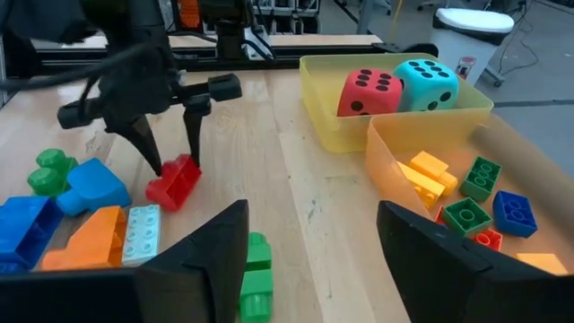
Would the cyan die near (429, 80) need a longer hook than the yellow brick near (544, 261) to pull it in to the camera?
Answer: yes
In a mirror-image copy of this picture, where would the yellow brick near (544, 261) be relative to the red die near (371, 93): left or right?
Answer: left
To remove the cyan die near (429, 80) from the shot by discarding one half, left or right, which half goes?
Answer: right
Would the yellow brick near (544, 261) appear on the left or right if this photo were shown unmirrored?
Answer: right
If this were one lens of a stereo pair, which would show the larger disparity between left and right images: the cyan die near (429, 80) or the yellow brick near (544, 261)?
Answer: the yellow brick
